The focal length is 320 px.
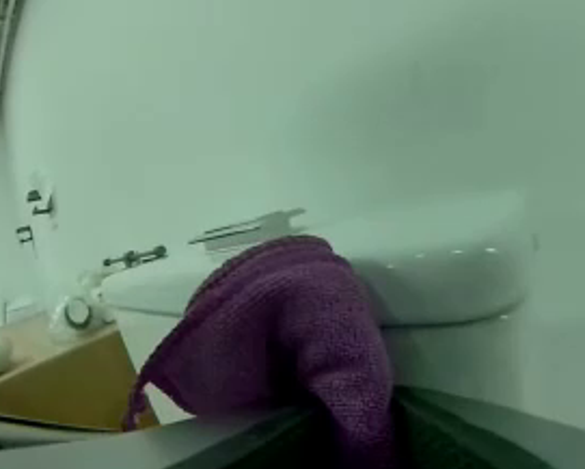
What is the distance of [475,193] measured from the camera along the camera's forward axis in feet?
0.844

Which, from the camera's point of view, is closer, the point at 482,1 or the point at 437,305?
the point at 437,305

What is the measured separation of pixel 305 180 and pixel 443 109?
18.0cm

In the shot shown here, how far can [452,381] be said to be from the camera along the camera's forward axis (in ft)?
0.318

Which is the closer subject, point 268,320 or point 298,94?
point 268,320

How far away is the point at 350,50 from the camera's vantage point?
311mm

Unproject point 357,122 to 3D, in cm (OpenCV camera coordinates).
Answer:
(6.5, -11.8, 32.4)

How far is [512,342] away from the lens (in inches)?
3.48

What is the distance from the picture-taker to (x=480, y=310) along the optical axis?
0.088 meters

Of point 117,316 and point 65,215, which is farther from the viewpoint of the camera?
point 65,215

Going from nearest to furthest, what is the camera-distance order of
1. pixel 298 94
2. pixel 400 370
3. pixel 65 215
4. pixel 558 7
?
pixel 400 370
pixel 558 7
pixel 298 94
pixel 65 215

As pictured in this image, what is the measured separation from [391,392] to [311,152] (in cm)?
31.4

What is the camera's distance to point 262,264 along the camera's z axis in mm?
110

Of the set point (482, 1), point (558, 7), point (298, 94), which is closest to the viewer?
point (558, 7)

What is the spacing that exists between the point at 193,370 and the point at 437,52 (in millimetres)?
304

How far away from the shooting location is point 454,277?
0.090 m

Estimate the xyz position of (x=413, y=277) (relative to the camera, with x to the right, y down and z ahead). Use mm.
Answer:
(37, 14, 97)

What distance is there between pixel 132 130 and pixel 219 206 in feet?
1.103

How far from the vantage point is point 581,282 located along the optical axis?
20.7 centimetres

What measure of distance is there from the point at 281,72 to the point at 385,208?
211 mm

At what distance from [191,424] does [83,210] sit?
1.204 meters

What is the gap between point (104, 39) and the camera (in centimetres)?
74.7

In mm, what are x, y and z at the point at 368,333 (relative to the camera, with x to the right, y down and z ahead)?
(23, 31, 98)
